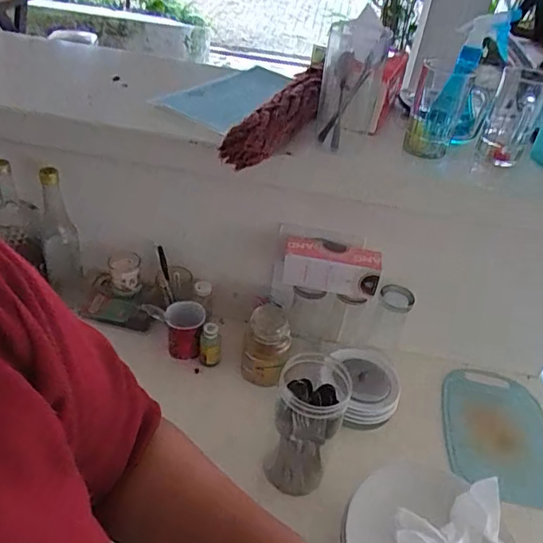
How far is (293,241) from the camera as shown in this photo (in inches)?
29.99

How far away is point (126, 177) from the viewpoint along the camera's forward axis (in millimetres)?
776

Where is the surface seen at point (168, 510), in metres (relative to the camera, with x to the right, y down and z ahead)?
(-0.076, 0.175, 0.359)

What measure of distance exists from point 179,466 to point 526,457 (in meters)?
0.632

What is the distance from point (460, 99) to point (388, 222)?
0.690 feet

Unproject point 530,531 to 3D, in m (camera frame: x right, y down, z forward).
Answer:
(0.371, 0.372, 0.700)

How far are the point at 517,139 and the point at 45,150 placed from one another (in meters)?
0.713

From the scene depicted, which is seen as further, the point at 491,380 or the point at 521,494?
the point at 491,380

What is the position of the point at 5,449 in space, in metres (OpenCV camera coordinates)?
(-0.117, 0.078, 0.215)

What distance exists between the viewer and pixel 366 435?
77.6 centimetres

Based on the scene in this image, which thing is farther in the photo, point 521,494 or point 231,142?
point 521,494

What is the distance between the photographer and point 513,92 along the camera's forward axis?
725mm

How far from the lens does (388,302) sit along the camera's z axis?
78.7cm

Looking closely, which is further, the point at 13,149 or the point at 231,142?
the point at 13,149

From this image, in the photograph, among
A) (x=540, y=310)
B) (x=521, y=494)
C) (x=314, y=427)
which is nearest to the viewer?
(x=314, y=427)

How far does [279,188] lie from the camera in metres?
0.707

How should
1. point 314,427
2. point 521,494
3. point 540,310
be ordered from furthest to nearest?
point 540,310
point 521,494
point 314,427

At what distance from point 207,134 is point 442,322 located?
20.95 inches

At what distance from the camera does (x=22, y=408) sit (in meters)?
0.225

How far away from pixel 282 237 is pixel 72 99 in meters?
0.418

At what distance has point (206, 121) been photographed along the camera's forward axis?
75.8 centimetres

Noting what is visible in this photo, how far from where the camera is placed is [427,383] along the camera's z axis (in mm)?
876

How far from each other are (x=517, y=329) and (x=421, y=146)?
387 millimetres
